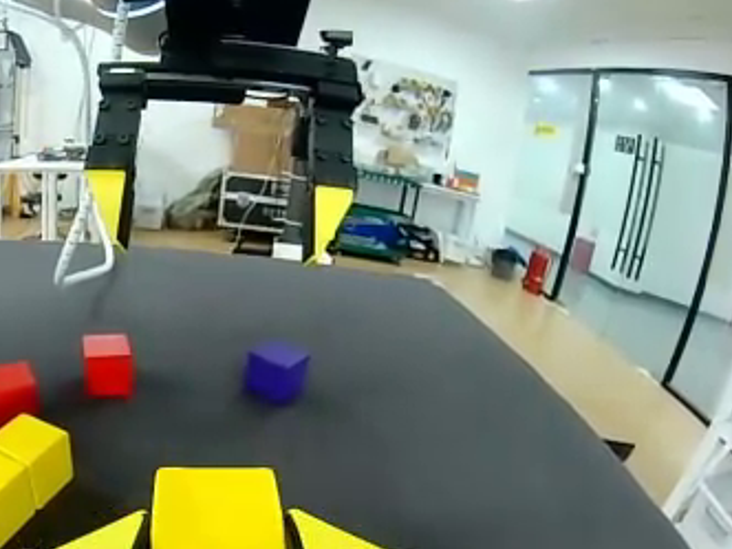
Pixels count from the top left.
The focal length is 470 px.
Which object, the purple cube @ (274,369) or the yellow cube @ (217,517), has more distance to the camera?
The purple cube is farther.
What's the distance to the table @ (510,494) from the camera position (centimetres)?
I'd say 26.1 centimetres.
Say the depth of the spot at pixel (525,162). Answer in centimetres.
Depth: 487.4 centimetres.
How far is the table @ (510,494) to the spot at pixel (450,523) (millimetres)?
Best guess: 58 millimetres.
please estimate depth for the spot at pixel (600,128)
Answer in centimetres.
Approximately 391.3 centimetres.
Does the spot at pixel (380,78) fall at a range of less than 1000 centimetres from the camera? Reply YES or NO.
YES.
